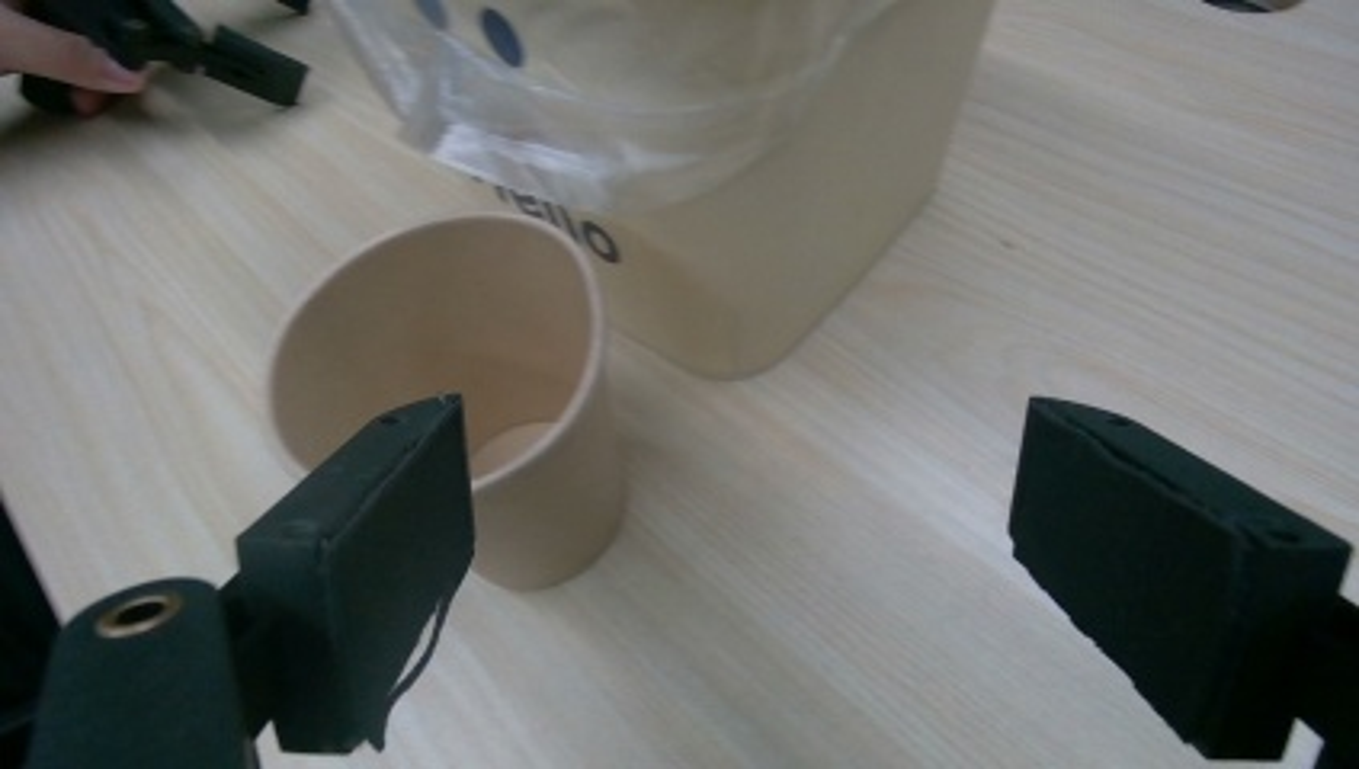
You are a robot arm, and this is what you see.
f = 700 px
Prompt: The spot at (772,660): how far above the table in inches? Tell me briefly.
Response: The spot at (772,660) is 0.0 in above the table.

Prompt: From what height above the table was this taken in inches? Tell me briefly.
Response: The camera is 7.5 in above the table.

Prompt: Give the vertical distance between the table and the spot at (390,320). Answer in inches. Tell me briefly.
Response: Relative to the table, the height of the spot at (390,320) is 2.4 in.

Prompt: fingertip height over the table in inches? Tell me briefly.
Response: To bring its tips level with the table, the hand must descend 3.6 in.

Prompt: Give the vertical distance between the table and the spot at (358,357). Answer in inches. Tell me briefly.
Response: Measured up from the table, the spot at (358,357) is at 2.4 in.

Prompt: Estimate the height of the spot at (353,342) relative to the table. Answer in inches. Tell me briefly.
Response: Relative to the table, the height of the spot at (353,342) is 2.5 in.

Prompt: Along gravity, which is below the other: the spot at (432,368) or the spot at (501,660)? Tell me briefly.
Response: Of the spot at (432,368) and the spot at (501,660), the spot at (501,660) is lower.

